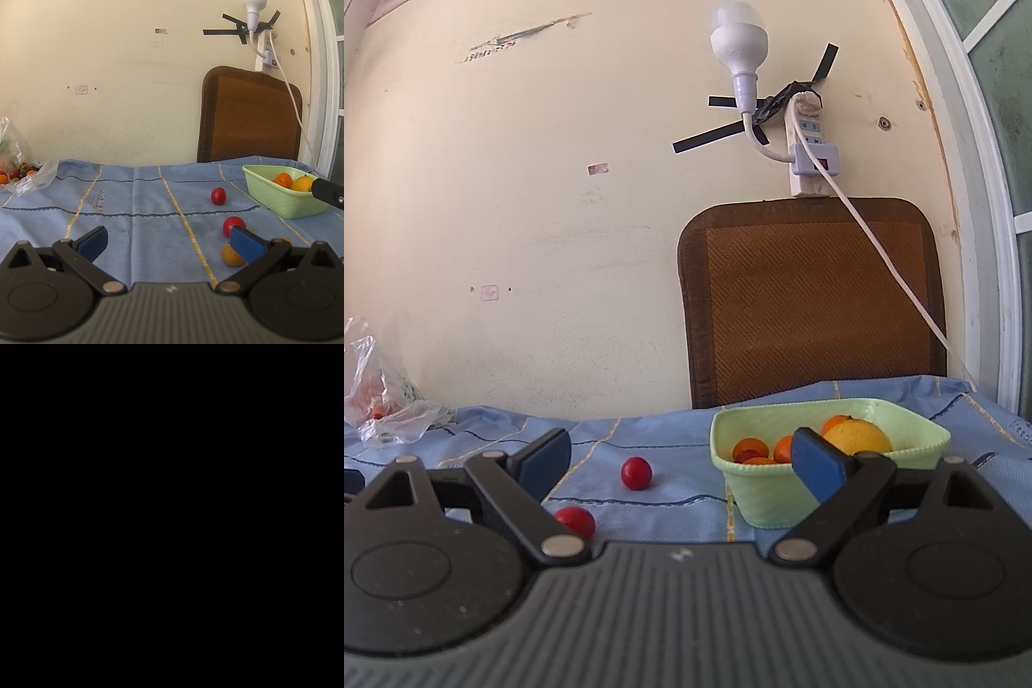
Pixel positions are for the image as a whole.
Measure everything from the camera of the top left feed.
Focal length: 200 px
* **depth to the spot at pixel column 130, row 166 (millimetres):** 533
* **excess range of the spot at pixel column 57, row 141 relative to the green basket at column 283, row 203 (millimetres):** 194
* **additional distance the spot at pixel column 200, row 106 beyond the spot at pixel column 228, row 230 (millimetres):** 288
* **Euclidean the spot at pixel column 57, row 141–the green basket at column 283, row 203 (millimetres):** 547
* **3D distance between the spot at pixel column 130, row 166 and the spot at pixel column 244, row 211 (millimetres):** 336
* **the spot at pixel column 228, row 230–the spot at pixel column 116, row 102 distance (millimetres):** 411
